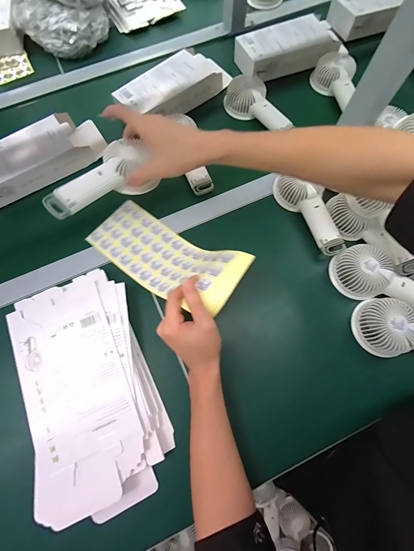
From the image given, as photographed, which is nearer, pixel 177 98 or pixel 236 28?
pixel 177 98

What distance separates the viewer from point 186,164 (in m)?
0.341

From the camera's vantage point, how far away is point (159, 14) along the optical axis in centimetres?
62.6

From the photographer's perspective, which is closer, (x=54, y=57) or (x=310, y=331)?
(x=310, y=331)

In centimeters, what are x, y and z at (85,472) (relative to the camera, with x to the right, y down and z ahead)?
(-15.9, 25.8, 33.8)

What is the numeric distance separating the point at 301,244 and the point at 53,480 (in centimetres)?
53.5

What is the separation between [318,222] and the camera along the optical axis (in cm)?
44.4

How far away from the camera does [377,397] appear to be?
1.438 feet

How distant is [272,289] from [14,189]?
1.731 ft

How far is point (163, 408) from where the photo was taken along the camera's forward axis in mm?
383

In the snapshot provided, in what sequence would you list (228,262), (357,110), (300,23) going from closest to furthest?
1. (228,262)
2. (357,110)
3. (300,23)

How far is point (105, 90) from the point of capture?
2.059ft

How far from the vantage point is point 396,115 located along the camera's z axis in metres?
0.487

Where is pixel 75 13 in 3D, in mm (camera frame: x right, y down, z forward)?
(-287, -570, 562)

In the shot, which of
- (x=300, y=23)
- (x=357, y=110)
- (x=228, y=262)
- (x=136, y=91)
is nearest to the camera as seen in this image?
(x=228, y=262)

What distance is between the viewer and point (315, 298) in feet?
1.681

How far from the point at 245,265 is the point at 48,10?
2.352 ft

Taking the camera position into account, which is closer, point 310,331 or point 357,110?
point 357,110

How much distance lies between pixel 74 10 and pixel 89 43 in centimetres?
6.4

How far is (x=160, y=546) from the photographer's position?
72.8cm

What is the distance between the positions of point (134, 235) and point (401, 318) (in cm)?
44.7

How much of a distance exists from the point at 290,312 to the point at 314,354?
9.2 cm

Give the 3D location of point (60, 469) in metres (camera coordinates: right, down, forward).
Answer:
(-0.190, 0.253, 0.337)
